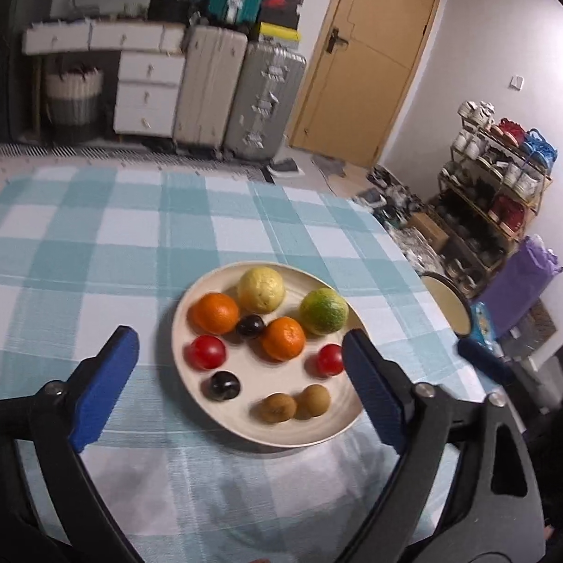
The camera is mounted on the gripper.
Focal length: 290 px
**Question:** Find the distance between the pale yellow citrus at [261, 288] and the camera. Measure in inches. Roughly is fine. Leave out the unit.
**Answer:** 11

**Question:** For this image, determine the depth of the table at [71, 257]. Measure in inches. Roughly is fine. Leave out the unit.
**Answer:** 12

**Question:** What's the depth of the round cream plate at [296, 438] in this frame, in inches? Roughly is fine. Leave out the unit.
**Answer:** 8

**Question:** So how far away from us is the green-and-yellow mottled citrus at [323, 311] in this picture, in inches? Roughly is fine. Leave out the unit.
**Answer:** 11

**Question:** How wide is the pale yellow citrus at [261, 288], so I know how far to open the claw, in inches? Roughly is fine. Leave out the unit.
**Answer:** 2

**Question:** Between the green-and-yellow mottled citrus at [323, 311] and the dark plum-like fruit at [249, 326], what's the distance, in inches? Roughly is fine. Leave out the unit.
**Answer:** 3

